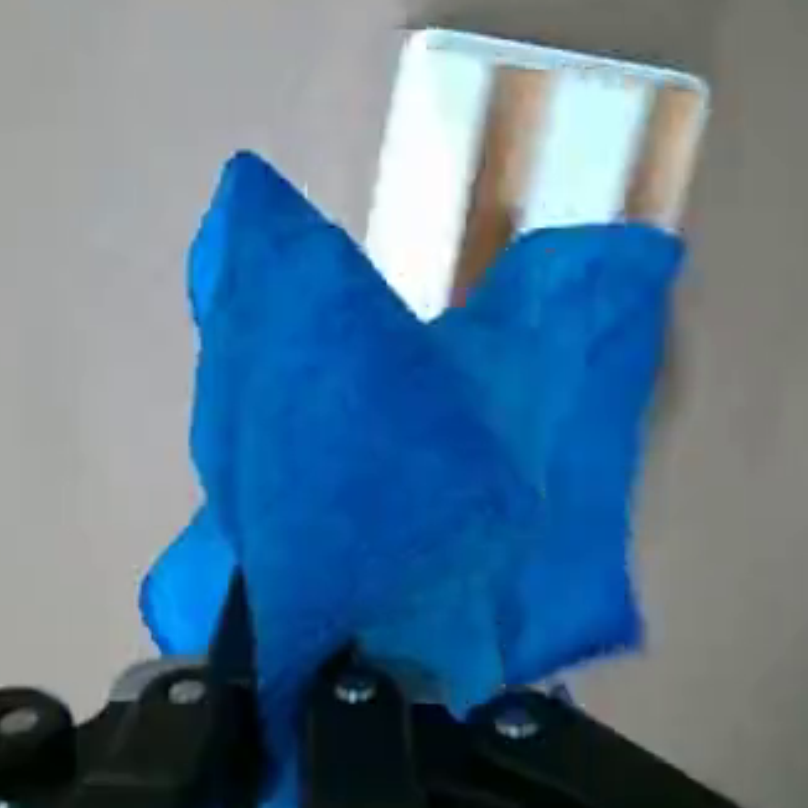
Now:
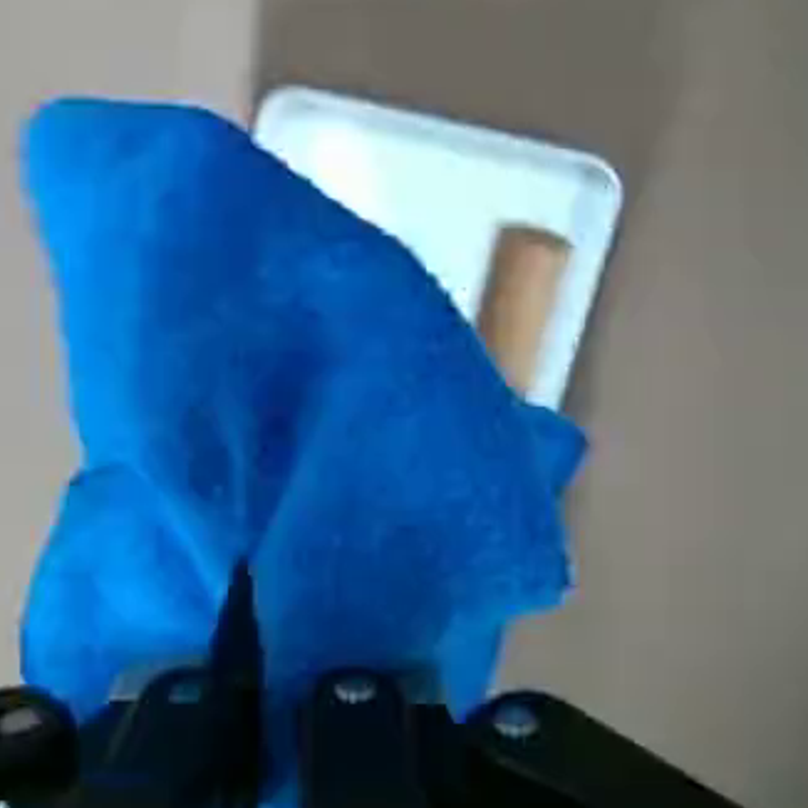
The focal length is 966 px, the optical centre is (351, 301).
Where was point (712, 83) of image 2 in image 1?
[779, 6]
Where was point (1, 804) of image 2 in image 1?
on the gripper
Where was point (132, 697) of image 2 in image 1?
on the gripper
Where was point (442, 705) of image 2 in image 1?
on the gripper
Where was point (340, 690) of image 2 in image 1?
on the gripper
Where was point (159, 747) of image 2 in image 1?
on the gripper
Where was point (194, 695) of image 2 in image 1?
on the gripper
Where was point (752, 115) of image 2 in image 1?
out of view
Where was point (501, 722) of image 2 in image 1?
on the gripper
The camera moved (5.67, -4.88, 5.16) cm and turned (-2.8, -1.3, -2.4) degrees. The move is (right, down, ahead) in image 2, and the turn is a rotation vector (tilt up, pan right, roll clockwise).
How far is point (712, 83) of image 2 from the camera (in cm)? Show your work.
In image 1: (779, 6)
Lens distortion: small
Without the rotation = (779, 6) rotated by (2.8, 1.3, 2.4) degrees = (826, -31)
Disparity in x = 826 - 712 = 114 px
Pixels from centre = 826 - 351 = 475 px
Depth = (focal length * move right - pixels from centre * move ahead) / disparity = (966 * 5.67 - 475 * 5.16) / 114 = (5477.22 - 2451) / 114 = 3026.22 / 114 = 26.5 cm
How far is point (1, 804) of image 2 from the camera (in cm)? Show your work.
In image 1: it moves with the camera, so can't triangulate
Depth by eye ~ 9.8 cm
